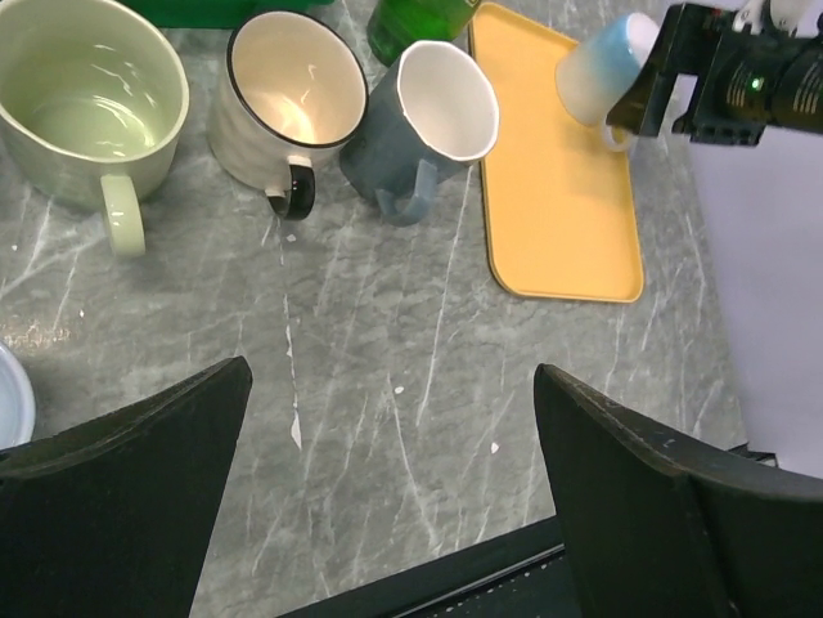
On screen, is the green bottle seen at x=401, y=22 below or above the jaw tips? Above.
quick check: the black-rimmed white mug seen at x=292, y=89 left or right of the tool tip Left.
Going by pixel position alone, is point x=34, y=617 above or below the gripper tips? Below.
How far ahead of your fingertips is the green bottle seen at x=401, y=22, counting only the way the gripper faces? 35.2 centimetres.
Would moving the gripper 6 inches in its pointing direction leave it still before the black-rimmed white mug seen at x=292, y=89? Yes.
